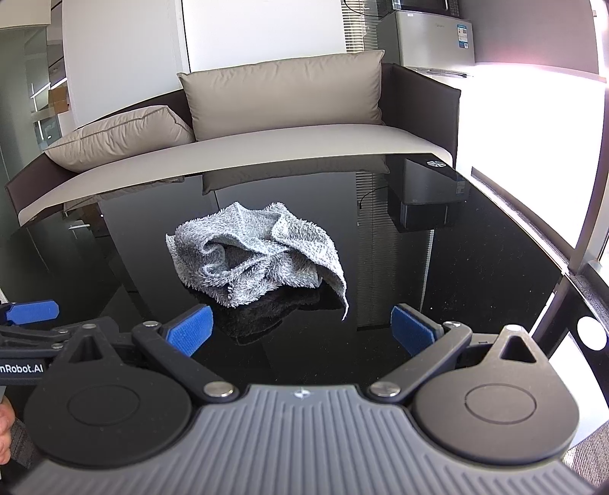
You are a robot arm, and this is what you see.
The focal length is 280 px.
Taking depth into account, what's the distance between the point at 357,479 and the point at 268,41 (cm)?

about 172.6 cm

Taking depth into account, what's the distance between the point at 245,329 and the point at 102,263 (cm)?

about 26.3 cm

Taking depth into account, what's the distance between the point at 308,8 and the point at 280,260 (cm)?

about 161.0 cm

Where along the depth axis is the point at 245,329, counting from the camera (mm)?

about 213 mm

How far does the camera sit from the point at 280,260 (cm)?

about 24.1 cm

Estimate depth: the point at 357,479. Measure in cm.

about 3.5 cm

